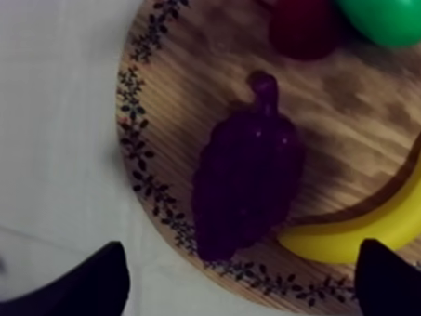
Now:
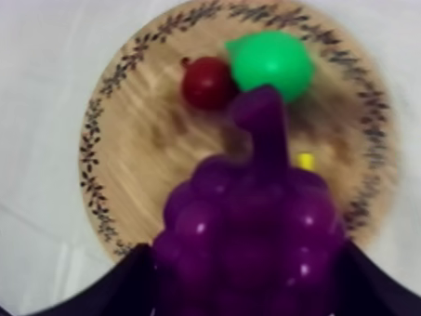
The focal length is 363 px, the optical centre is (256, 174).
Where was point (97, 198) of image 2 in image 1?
[162, 202]
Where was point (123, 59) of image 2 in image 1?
[156, 6]
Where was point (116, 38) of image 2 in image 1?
out of view
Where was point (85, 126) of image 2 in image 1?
[121, 109]
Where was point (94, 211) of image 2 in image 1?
[162, 220]
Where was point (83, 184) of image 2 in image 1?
[137, 188]
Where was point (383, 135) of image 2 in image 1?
out of view
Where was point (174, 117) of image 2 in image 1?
[252, 74]
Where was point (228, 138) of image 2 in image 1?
[334, 91]
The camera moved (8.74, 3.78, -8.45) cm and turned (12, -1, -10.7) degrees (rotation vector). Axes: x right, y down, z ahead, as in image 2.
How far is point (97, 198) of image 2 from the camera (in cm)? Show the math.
Match in image 1: (162, 202)
Lens distortion: too large to triangulate
Depth by eye ≈ 33.8 cm
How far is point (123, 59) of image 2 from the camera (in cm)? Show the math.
Match in image 1: (156, 6)
Lens distortion: too large to triangulate
Depth by eye ≈ 33.7 cm
